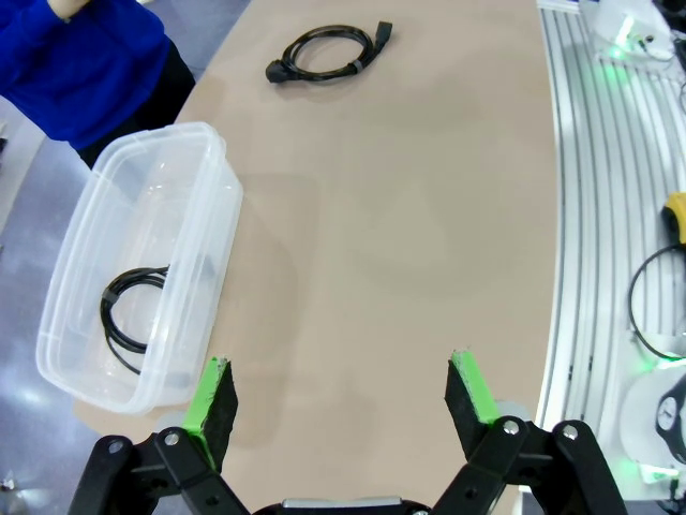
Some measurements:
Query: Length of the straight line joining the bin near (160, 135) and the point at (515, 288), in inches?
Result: 17.9 inches.
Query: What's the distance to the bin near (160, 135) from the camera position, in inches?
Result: 17.1 inches.
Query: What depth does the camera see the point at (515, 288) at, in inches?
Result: 14.9 inches.
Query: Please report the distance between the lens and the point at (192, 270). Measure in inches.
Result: 15.1 inches.
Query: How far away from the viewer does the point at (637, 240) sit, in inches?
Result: 19.2 inches.
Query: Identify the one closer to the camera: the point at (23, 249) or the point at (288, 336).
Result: The point at (288, 336).
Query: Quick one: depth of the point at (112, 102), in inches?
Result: 26.3 inches.
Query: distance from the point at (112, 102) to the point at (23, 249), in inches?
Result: 89.6 inches.
